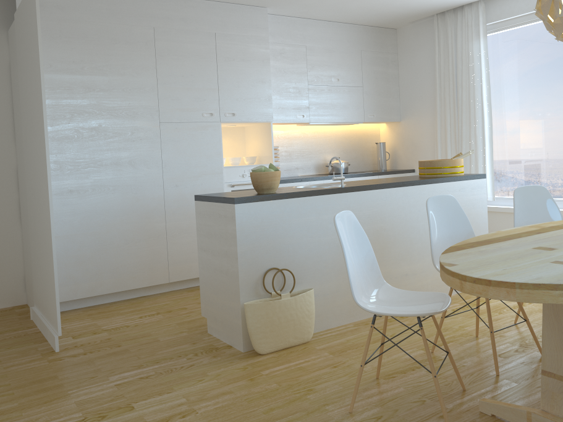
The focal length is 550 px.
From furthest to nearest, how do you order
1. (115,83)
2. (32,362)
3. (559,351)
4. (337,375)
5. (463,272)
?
(115,83) > (32,362) > (337,375) > (559,351) > (463,272)

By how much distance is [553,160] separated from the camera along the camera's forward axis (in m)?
5.23

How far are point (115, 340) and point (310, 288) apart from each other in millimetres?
1372

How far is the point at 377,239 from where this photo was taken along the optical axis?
13.0 ft

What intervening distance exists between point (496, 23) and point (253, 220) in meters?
3.80

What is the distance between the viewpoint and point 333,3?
17.6 ft

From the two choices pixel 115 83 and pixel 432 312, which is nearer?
pixel 432 312

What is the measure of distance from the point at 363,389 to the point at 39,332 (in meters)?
2.54

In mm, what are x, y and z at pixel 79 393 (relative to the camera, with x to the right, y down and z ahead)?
(-1058, 952, 2963)

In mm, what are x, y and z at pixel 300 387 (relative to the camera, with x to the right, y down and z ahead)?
(96, 899, 2863)

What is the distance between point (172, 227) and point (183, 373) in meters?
2.08

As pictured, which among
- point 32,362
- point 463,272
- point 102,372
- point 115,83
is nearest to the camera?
point 463,272

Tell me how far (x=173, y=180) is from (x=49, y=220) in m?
1.54

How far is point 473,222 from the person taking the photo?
4.53 metres

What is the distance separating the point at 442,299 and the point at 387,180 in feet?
6.11

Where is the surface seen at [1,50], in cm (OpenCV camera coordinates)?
(-243, -140, 473)

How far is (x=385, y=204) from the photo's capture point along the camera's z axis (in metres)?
3.99

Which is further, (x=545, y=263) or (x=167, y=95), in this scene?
(x=167, y=95)

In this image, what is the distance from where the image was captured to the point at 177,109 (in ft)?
16.3

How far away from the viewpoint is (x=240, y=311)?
3.39 metres

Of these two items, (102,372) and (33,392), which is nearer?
(33,392)

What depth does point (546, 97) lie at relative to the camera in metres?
5.21

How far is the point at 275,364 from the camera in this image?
319 centimetres
